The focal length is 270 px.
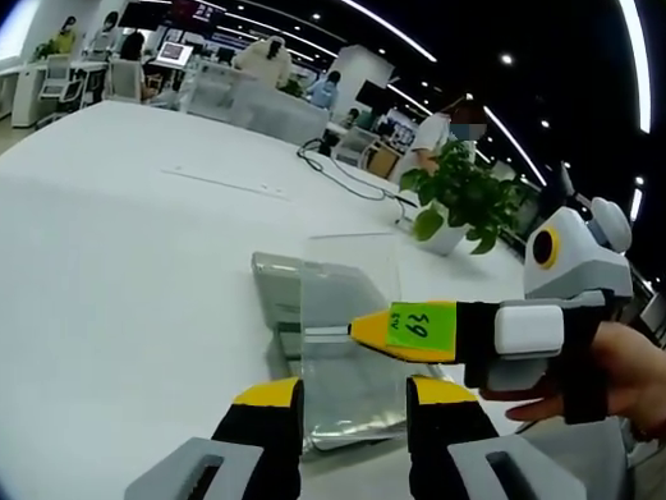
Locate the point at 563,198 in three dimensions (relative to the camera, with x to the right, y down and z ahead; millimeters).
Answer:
(1902, -458, 1613)

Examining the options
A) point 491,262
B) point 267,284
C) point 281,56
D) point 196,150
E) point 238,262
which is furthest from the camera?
point 281,56

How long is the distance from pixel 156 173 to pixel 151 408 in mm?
427

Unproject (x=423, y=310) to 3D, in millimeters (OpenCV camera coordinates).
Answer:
(38, 25, 107)

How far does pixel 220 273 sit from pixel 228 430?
0.261m

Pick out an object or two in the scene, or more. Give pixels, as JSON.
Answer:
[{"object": "clear divider", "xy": [347, 290]}]

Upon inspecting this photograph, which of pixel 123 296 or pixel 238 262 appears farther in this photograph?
pixel 238 262

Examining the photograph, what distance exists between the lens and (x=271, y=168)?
71.2cm

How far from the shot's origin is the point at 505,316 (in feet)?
0.299

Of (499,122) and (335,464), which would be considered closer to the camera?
(335,464)

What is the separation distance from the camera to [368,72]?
4803 millimetres

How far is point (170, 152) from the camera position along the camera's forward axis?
1.685ft

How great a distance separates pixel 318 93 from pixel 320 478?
4.230 m

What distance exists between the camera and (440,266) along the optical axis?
2.185ft

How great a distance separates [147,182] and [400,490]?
55.0 centimetres

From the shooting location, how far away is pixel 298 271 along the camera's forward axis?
0.337m

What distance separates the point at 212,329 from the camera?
0.775 feet

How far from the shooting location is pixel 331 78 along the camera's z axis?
360.3 centimetres
